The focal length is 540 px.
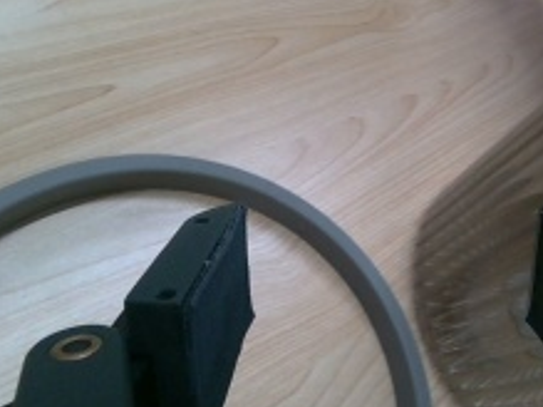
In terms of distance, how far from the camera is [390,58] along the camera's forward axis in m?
0.333

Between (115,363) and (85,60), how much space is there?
0.216 meters

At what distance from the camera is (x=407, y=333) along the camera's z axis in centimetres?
23.5

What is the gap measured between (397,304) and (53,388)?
196mm

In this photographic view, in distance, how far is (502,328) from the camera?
0.210 m

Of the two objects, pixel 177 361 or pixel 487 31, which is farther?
pixel 487 31

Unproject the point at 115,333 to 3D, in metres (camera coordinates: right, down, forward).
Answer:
(-0.020, 0.017, 0.073)

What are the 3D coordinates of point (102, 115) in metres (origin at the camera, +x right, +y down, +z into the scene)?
(-0.072, -0.038, 0.247)

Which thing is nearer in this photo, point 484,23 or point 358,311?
point 358,311

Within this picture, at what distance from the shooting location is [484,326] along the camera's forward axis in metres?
0.218

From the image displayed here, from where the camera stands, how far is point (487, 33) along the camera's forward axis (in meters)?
0.387

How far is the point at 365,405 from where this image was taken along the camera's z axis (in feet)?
0.750

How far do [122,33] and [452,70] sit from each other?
0.209 meters

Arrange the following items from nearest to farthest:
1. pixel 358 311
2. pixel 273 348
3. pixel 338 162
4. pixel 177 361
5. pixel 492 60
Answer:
pixel 177 361
pixel 273 348
pixel 358 311
pixel 338 162
pixel 492 60

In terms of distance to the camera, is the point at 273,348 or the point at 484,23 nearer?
the point at 273,348

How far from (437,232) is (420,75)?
0.128m

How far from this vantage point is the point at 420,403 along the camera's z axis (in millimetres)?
223

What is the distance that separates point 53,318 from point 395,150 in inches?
7.52

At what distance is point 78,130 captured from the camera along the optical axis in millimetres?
240

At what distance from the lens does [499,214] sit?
0.694 feet

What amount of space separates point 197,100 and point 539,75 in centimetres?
27.3

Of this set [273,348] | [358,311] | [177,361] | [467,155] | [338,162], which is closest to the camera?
[177,361]

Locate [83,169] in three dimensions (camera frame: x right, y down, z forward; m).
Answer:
(-0.072, -0.013, 0.221)
